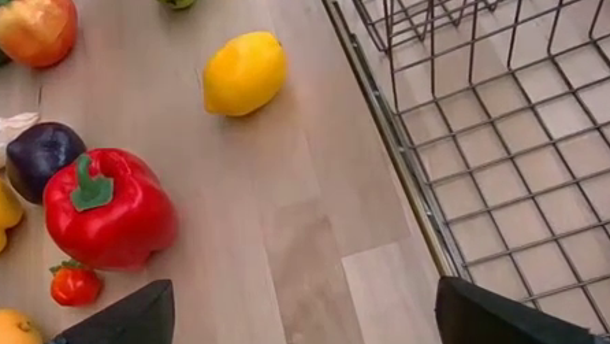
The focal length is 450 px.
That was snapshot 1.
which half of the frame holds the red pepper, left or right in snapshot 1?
left
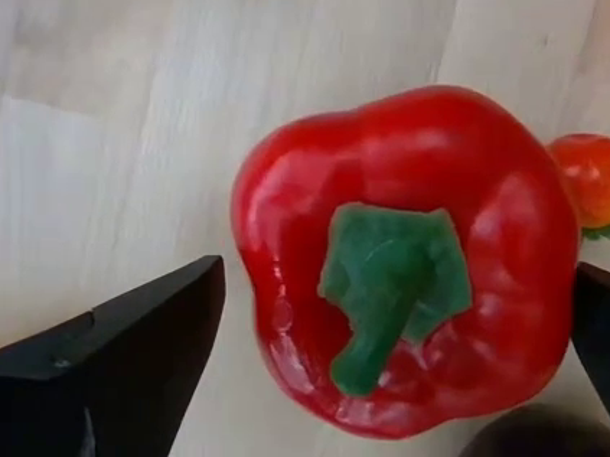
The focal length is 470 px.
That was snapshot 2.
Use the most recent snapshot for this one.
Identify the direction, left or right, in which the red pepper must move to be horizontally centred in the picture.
left
